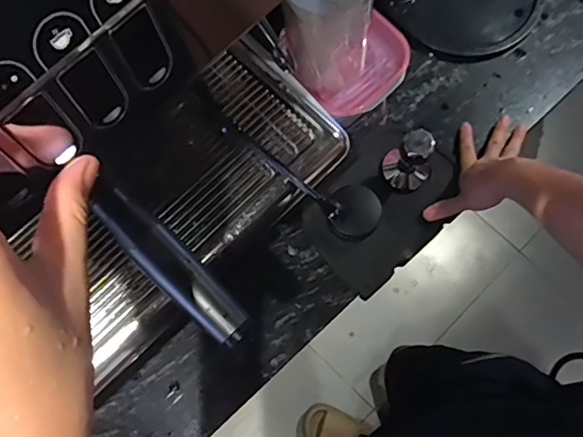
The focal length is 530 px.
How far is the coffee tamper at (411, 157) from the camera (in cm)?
62.4
